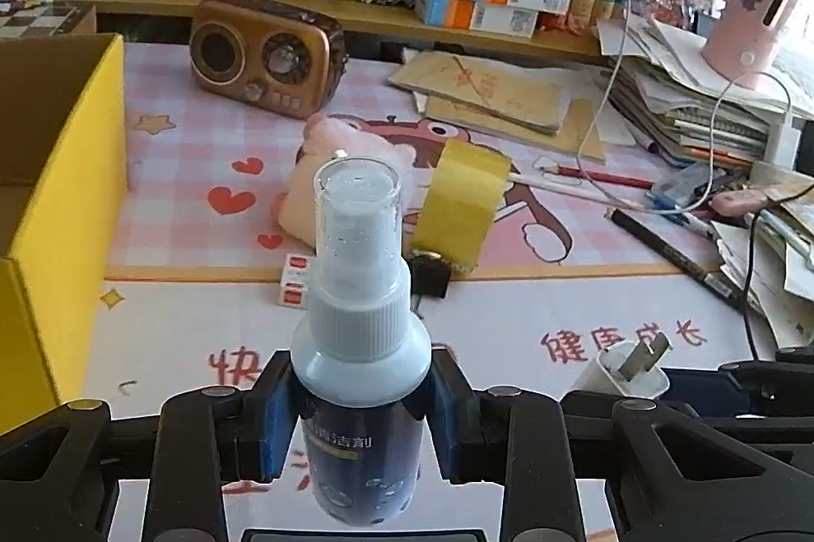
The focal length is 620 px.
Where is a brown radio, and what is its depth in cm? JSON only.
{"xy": [280, 57], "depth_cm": 50.0}
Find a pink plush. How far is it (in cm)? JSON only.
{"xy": [325, 132], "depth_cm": 36.4}
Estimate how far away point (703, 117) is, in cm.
58.7
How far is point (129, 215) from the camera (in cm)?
39.2
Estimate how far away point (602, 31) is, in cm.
69.1
